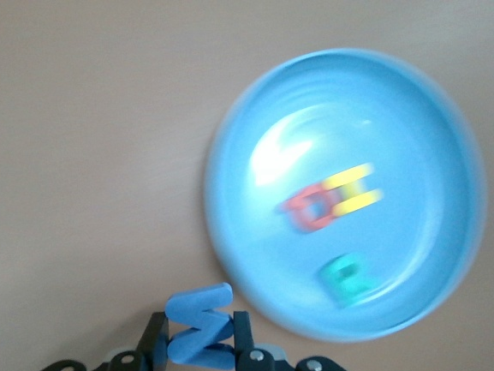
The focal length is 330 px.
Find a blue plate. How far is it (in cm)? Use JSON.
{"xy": [426, 128], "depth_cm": 25.0}
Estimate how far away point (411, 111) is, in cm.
24.9
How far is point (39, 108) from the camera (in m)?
0.215
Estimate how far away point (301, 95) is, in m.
0.238
